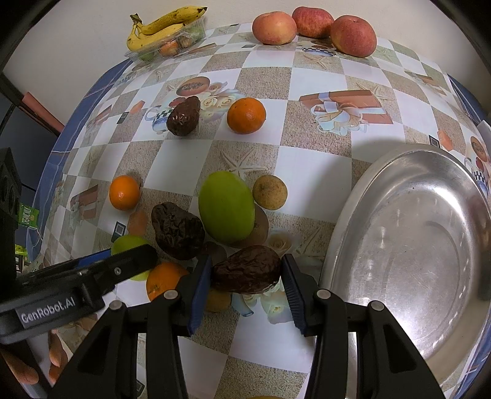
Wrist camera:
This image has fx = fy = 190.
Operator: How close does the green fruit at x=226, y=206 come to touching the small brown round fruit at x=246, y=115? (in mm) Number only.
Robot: 52
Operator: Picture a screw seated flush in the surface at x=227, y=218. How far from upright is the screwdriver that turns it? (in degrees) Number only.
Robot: 27
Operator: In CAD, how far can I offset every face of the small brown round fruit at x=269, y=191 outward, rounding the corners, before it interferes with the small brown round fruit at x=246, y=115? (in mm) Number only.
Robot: 50
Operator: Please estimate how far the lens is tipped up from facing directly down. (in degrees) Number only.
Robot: 22
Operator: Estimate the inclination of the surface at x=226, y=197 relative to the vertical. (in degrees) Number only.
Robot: 75
